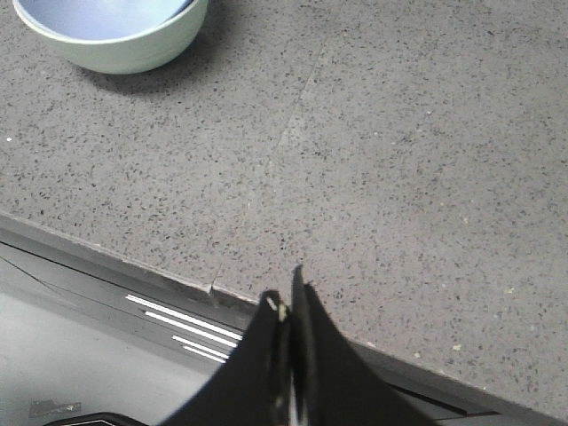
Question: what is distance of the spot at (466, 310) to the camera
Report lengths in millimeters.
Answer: 243 mm.

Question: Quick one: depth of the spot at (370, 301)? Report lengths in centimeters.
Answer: 24.6 cm.

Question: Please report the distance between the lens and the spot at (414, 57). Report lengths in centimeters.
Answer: 33.3 cm.

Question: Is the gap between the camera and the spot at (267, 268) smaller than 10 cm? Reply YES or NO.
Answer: NO.

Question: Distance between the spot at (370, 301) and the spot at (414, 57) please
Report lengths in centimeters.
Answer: 19.5 cm.

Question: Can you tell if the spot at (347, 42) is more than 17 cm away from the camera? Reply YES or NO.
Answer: YES.

